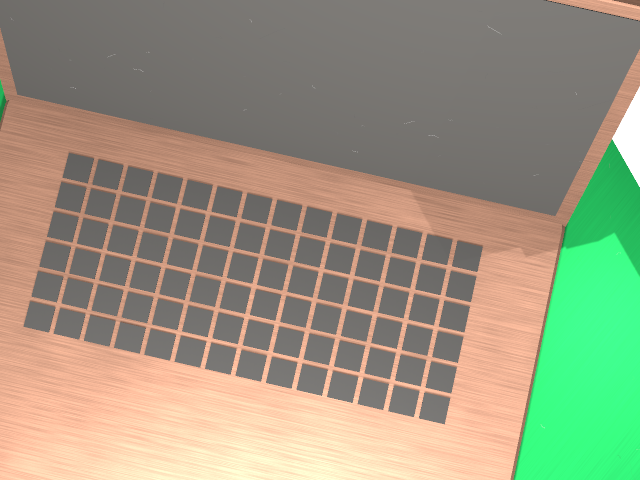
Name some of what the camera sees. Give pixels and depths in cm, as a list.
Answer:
- laptop (289, 229): 81.4 cm

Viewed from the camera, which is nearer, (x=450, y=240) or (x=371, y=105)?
(x=371, y=105)

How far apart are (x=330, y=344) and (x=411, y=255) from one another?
74 mm

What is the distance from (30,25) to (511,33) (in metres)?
0.274

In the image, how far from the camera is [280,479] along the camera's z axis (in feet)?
2.600

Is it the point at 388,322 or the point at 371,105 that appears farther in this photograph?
the point at 388,322

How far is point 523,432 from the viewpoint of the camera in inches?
31.81

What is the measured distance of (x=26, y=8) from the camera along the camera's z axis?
0.729 metres

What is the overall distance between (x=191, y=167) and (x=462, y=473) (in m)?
0.250

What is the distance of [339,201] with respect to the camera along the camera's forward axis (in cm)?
81.6

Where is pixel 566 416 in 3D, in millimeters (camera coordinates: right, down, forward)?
(151, 108, 809)

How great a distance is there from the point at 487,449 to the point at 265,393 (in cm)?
13.8

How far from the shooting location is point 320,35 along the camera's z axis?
692mm

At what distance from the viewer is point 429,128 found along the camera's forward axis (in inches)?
29.48

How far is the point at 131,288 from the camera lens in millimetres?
809

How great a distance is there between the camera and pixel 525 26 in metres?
0.648

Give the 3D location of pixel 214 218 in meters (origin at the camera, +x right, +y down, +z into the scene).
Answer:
(-0.065, -0.013, 0.814)
